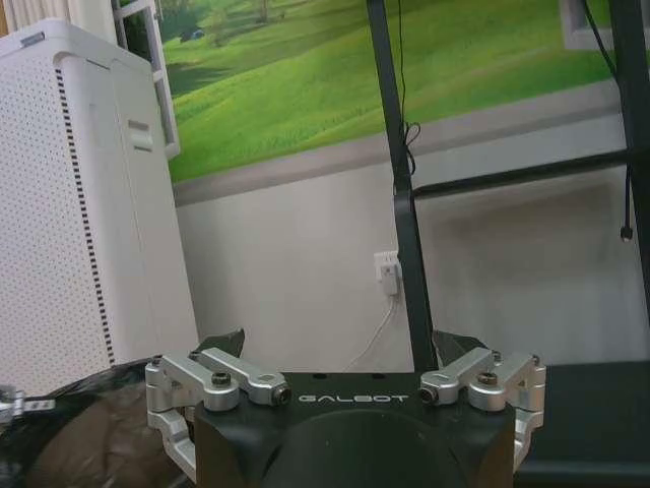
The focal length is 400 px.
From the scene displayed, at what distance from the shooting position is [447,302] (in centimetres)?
111.5

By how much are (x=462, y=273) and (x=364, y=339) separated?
0.349 metres

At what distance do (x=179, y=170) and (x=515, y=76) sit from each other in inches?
41.30

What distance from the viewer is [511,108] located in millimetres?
1013

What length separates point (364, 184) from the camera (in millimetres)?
1156

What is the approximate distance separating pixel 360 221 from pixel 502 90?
0.503 m

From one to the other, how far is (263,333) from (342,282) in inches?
12.98

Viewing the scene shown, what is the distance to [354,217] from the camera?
1.174m

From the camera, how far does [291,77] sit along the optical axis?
119.0cm

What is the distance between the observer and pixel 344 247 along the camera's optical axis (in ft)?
3.918

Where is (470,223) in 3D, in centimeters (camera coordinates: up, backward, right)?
(6.5, -107.4, 40.7)

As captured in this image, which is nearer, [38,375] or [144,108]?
[38,375]

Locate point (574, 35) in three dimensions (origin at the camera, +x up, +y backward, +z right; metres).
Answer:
(0.514, -0.953, 0.615)

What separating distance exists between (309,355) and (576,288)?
776 millimetres

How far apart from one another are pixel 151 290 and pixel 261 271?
0.401 m

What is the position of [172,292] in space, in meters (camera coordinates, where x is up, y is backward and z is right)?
(-0.117, -1.027, -0.383)

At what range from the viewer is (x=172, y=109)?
1.330 m

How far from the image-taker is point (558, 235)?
1.010m

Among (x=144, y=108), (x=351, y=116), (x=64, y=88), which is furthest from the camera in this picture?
(x=351, y=116)

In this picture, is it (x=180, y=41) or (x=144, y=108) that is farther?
(x=180, y=41)

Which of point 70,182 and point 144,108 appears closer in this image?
point 70,182

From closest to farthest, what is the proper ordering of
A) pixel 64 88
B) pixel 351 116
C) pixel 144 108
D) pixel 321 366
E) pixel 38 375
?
pixel 64 88
pixel 38 375
pixel 144 108
pixel 351 116
pixel 321 366

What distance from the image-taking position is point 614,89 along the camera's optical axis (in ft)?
3.082
